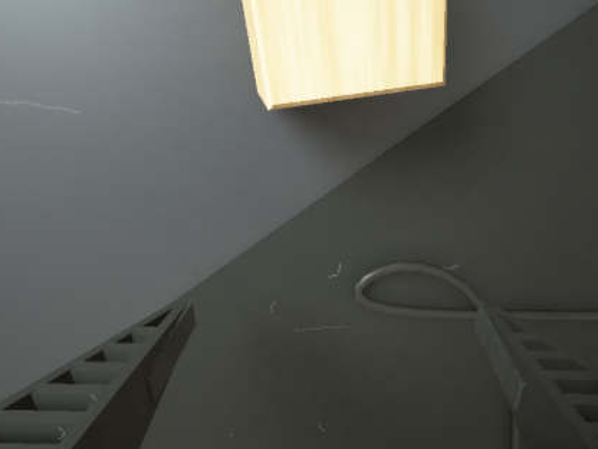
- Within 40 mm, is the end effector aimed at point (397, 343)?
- No.
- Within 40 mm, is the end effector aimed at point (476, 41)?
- No.
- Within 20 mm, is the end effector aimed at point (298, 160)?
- No.
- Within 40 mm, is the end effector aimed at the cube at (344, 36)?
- No.
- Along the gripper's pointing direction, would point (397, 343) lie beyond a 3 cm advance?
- Yes.
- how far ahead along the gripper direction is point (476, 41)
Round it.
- Looking down the gripper's axis, the fingertips are behind point (476, 41) by 0.06 m.
